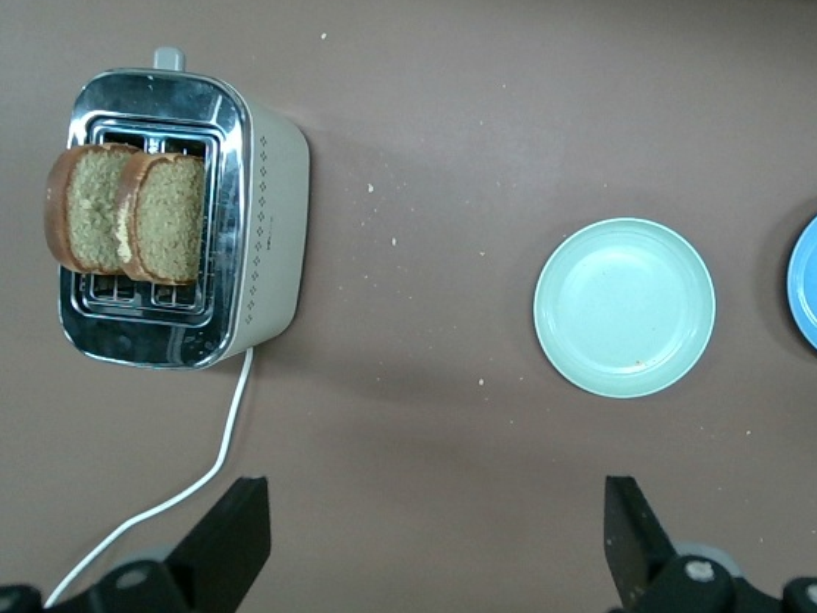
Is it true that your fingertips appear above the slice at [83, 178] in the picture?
no
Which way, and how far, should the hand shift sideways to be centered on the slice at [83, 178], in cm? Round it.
29 centimeters to the left
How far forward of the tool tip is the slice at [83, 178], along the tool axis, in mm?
280 millimeters
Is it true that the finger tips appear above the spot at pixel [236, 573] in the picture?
yes
